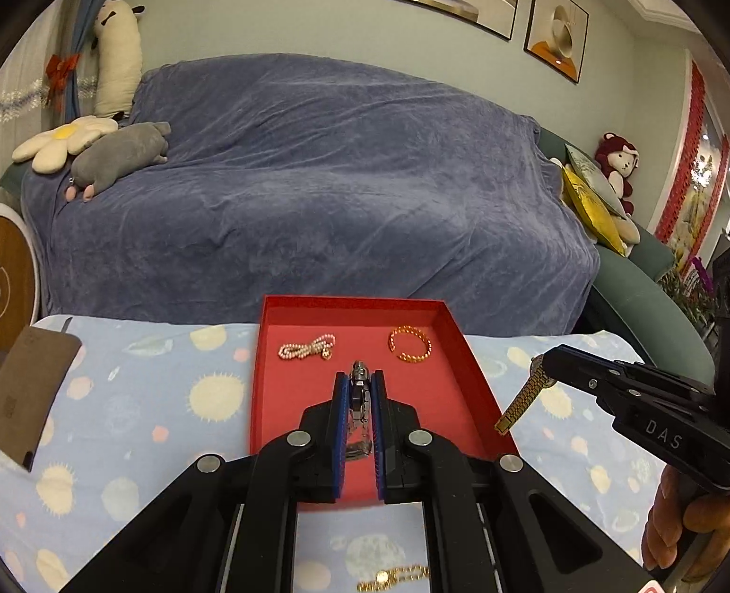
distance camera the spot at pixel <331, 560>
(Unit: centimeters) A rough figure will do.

around 17 cm

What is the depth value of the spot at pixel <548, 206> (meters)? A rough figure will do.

around 1.09 m

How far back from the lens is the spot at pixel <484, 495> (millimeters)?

around 60 mm

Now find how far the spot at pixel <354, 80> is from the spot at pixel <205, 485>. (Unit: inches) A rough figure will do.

around 54 in

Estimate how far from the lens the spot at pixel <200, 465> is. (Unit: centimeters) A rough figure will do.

around 6 cm

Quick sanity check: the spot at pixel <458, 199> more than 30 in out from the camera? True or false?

true

